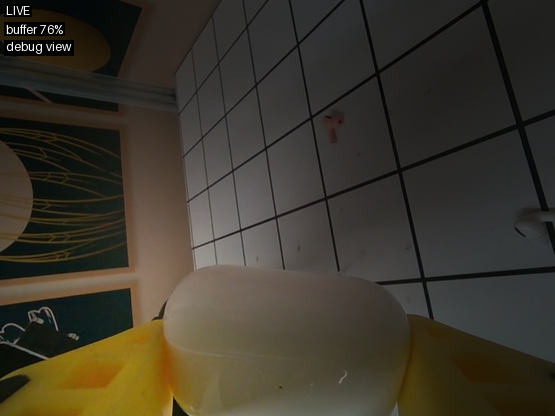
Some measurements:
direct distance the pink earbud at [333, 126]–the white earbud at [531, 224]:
208 mm
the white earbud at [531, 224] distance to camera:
231 mm
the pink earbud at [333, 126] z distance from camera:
375 mm
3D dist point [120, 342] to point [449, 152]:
279 mm
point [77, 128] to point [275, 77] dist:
490 mm
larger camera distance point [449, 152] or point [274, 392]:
point [449, 152]
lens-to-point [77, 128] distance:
724 mm
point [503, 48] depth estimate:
247 mm
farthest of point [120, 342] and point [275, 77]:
point [275, 77]
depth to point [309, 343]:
72 mm
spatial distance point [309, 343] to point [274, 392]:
13 mm
